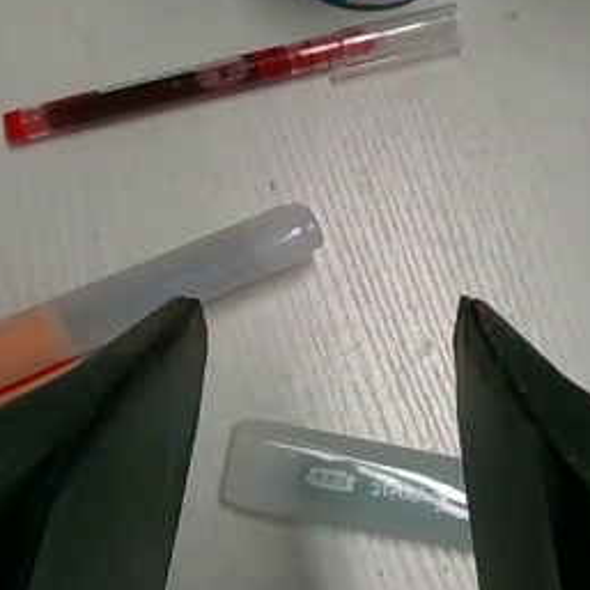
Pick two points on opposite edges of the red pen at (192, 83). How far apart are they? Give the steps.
True size ≈ 14.0 cm
Opposite edges: (5, 124), (457, 27)
Apparent size = sqrt((457 - 5)^2 + (124 - 27)^2) = 462 px
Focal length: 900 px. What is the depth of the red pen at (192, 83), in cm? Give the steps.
Depth = focal length * true size / apparent size = 900 * 14.0 / 462 = 27.3 cm
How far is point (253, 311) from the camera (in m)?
0.259
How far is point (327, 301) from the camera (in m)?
0.262
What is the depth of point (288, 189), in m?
0.271
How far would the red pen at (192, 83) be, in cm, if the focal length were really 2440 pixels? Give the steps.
Depth = focal length * true size / apparent size = 2440 * 14.0 / 462 = 73.9 cm
